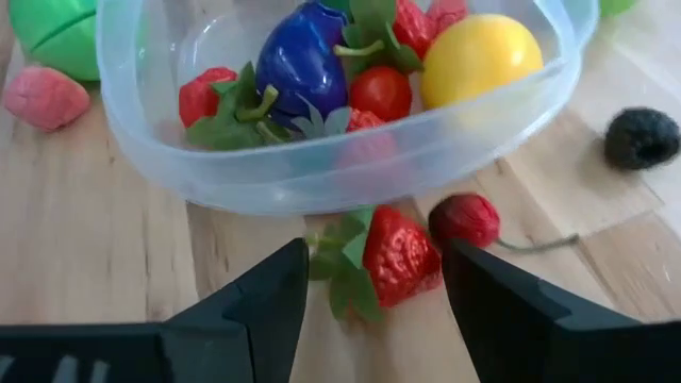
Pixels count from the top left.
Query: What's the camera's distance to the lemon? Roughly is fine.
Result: 114 mm
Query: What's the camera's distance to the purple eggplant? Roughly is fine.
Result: 124 mm
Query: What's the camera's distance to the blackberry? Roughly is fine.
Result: 128 mm
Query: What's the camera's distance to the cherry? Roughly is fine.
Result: 114 mm
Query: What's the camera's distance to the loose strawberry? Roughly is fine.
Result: 108 mm
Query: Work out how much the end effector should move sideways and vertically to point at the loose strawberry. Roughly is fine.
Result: right by 4 mm, down by 2 mm
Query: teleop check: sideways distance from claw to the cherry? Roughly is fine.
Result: right by 29 mm
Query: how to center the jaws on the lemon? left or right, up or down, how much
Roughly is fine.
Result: right by 32 mm, up by 59 mm
